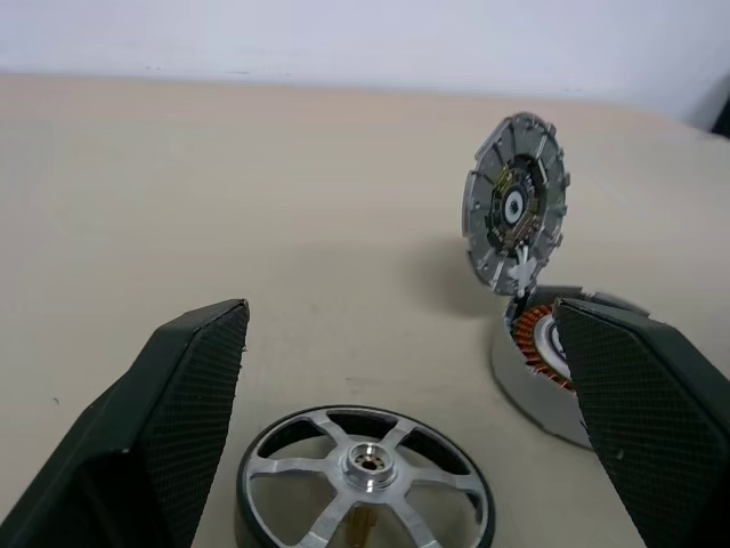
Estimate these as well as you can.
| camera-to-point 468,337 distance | 0.246 m |
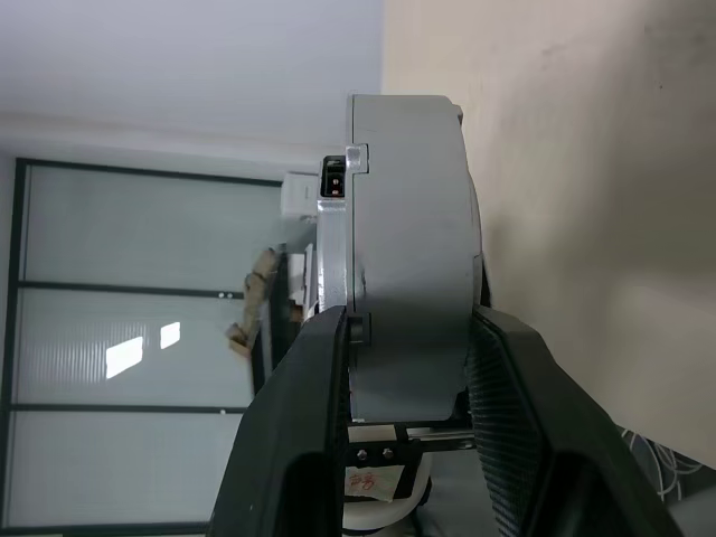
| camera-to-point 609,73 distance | 0.182 m |
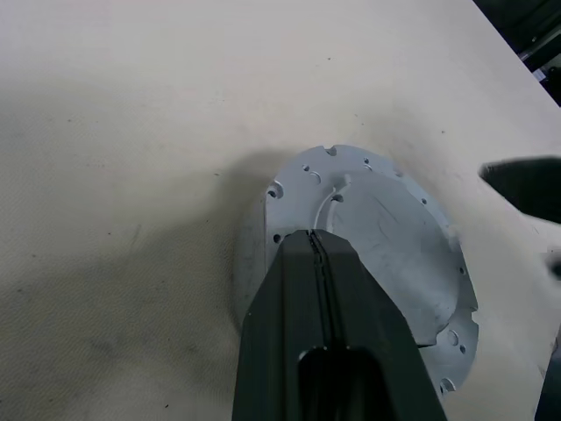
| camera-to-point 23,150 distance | 0.108 m |
